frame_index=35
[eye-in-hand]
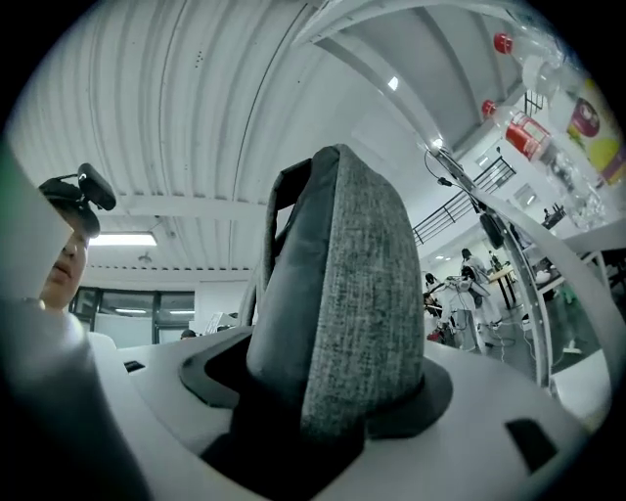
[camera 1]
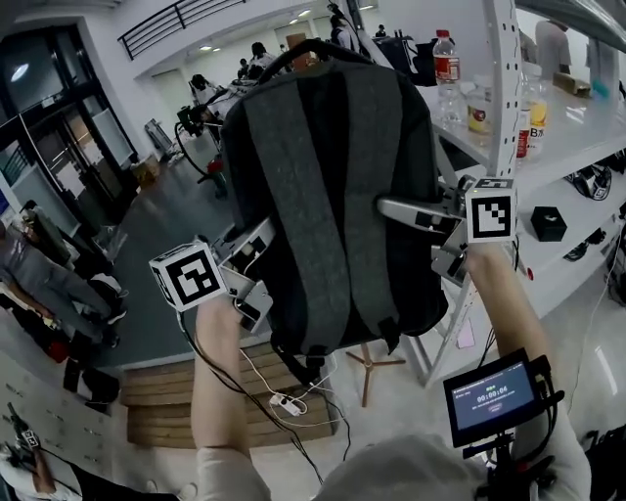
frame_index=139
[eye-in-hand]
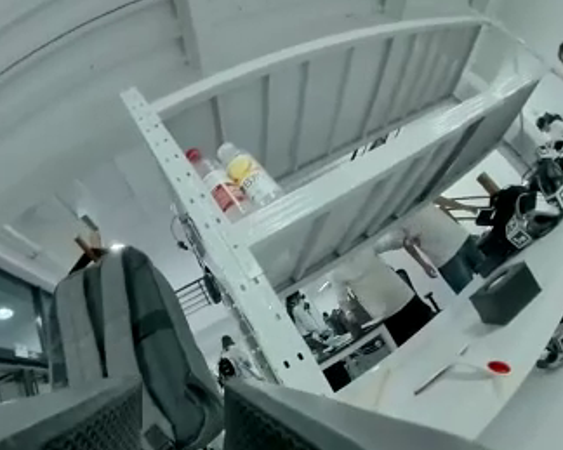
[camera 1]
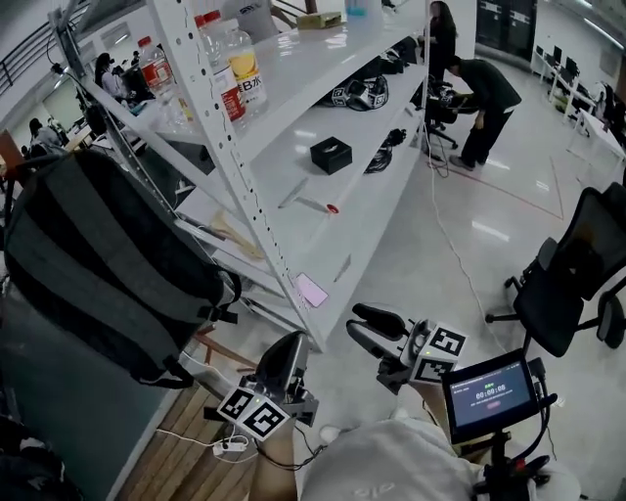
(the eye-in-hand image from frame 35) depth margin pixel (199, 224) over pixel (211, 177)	0.5 metres.
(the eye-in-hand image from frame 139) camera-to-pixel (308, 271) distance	1.0 metres.
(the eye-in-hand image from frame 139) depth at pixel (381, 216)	1.0 metres.
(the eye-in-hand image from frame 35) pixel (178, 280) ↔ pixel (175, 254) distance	0.7 metres.
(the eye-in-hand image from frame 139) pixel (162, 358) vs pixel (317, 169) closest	Pixel (162, 358).
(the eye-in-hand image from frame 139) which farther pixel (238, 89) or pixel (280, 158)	Pixel (280, 158).
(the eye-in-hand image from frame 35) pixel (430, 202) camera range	4.1 metres.
